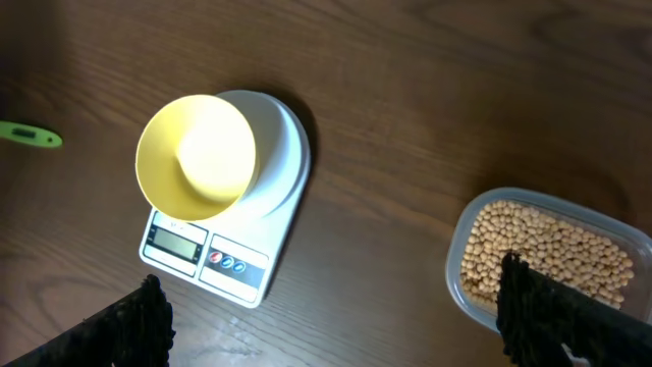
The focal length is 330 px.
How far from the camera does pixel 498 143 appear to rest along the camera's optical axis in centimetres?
35.3

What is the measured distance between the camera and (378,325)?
347 mm

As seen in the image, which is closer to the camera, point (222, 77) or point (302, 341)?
point (302, 341)

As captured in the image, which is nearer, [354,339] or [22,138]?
[354,339]

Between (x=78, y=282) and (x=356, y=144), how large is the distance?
36.8cm

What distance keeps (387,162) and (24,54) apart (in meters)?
0.495

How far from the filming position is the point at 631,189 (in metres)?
0.333

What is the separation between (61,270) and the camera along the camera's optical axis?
39.6cm

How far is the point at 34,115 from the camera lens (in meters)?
0.424

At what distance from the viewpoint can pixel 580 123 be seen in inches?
13.61

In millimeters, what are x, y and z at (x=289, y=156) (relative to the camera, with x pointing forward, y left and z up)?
(338, 34, 26)

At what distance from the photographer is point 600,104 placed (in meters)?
0.346

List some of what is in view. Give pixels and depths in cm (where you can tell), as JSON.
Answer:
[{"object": "white scale", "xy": [256, 267], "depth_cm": 34.8}, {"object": "clear tub", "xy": [455, 267]}, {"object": "pale yellow bowl", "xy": [196, 156], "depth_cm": 34.7}]

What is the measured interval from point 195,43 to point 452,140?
0.329 metres

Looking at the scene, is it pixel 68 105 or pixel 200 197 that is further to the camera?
pixel 68 105

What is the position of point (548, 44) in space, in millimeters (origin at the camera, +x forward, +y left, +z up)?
(359, -247, 151)

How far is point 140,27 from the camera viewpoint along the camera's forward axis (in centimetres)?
42.0

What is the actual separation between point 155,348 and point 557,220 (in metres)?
0.319
